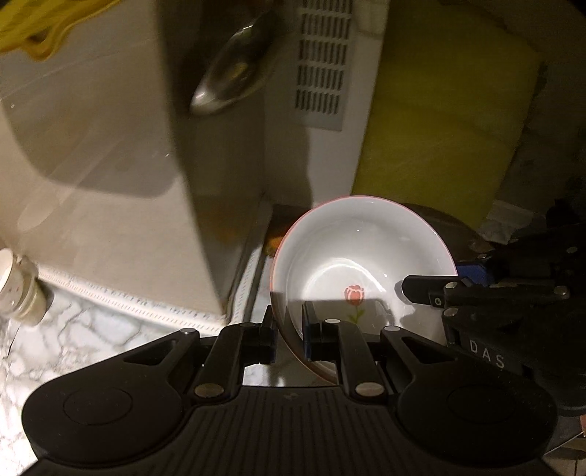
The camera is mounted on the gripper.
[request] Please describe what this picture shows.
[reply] The picture shows a black gripper at a white bowl with a red rim and a small red flower design, above a white marbled counter with a large, smooth, grey-beige surface to the left.
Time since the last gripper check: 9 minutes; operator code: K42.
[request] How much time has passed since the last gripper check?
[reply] The time since the last gripper check is 9 minutes.
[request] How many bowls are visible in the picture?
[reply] There is one bowl visible in the picture.
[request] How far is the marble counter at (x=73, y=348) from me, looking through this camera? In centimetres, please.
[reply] 32.6cm
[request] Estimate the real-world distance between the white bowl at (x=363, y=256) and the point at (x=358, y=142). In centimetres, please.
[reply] 27.0cm
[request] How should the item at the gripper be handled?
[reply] It should be gripped gently but securely by its rim and kept steady so that it does not slip or get chipped.
